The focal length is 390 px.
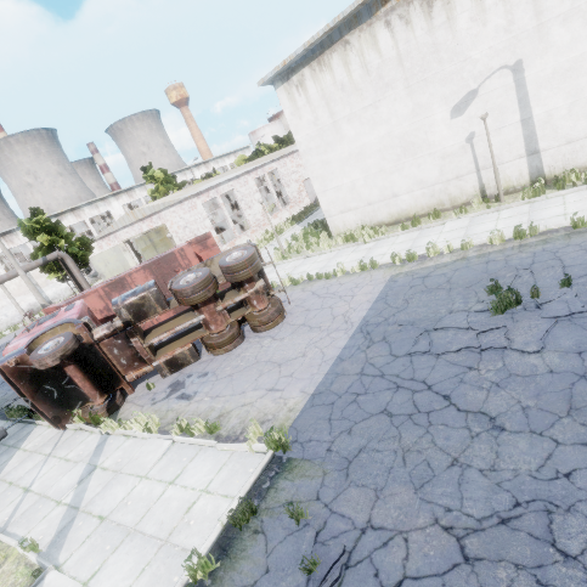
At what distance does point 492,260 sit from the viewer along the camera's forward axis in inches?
427

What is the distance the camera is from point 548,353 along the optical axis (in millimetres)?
6673

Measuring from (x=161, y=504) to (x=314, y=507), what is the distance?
332 centimetres

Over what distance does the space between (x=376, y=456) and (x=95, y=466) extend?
740 centimetres

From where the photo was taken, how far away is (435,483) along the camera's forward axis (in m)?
5.32

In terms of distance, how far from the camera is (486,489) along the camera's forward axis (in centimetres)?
492

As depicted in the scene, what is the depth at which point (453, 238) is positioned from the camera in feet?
44.9

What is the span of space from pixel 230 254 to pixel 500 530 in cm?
1030

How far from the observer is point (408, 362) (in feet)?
26.7

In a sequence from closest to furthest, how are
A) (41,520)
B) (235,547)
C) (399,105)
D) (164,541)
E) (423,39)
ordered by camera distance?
(235,547), (164,541), (41,520), (423,39), (399,105)

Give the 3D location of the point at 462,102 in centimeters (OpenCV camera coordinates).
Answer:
(647, -726, 1489)

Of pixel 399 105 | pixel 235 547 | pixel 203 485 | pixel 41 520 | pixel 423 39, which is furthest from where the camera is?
pixel 399 105

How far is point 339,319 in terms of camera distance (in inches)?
456

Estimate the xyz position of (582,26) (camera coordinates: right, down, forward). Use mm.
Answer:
(9199, -8463, 12311)

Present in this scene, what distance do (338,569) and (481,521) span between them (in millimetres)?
1877

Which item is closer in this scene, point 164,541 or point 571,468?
point 571,468

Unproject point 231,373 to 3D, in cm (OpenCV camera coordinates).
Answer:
(-178, 235, 1128)

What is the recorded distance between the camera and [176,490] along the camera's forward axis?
7.57m

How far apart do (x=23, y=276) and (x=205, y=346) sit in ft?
70.9

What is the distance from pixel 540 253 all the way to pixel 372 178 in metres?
9.44

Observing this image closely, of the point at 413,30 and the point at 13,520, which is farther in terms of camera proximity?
the point at 413,30

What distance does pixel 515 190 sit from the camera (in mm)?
15338

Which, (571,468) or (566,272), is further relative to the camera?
(566,272)
